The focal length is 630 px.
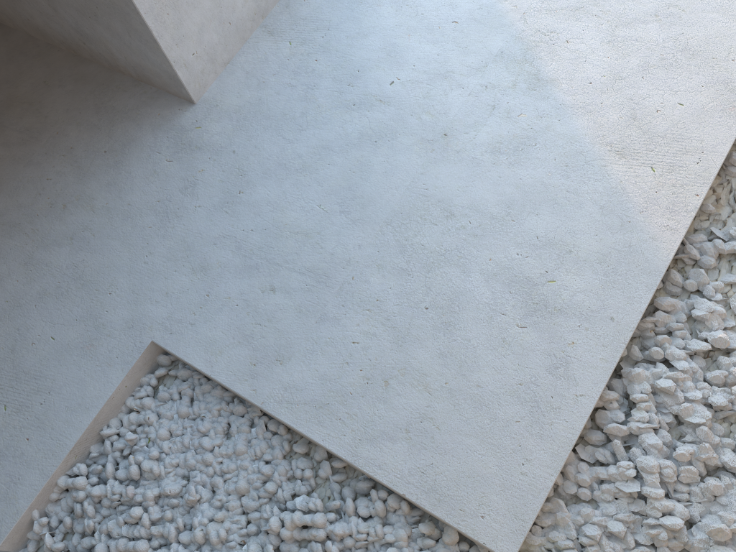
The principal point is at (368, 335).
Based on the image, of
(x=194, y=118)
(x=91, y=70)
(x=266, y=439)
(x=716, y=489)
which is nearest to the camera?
(x=716, y=489)

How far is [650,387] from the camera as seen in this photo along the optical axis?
5.34 feet

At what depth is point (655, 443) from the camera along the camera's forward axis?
1.57m

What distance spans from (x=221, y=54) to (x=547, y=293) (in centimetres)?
143

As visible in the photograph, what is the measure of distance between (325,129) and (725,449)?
4.93 feet

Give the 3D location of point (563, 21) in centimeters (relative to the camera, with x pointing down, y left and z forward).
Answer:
(-103, -64, 208)

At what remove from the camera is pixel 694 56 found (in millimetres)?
1932

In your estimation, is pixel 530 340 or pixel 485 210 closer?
pixel 530 340

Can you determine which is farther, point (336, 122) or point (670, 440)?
point (336, 122)

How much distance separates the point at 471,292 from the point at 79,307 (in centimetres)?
122

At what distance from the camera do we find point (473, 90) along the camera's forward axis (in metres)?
2.04

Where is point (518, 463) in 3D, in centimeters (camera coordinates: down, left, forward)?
(32, -37, 157)

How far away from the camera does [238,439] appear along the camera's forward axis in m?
1.81

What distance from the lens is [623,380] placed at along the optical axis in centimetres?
167

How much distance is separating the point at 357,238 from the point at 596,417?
33.3 inches

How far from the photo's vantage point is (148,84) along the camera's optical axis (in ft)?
7.63

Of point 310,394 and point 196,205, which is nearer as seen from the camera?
point 310,394

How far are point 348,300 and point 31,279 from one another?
3.54 ft

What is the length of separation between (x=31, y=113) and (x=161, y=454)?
1459 mm

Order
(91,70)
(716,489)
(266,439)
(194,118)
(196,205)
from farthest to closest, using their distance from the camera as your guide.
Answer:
(91,70), (194,118), (196,205), (266,439), (716,489)

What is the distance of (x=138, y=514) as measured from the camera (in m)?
1.74

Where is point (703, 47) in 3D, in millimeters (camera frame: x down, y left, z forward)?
(-883, -1025, 1940)

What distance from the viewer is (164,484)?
5.89ft
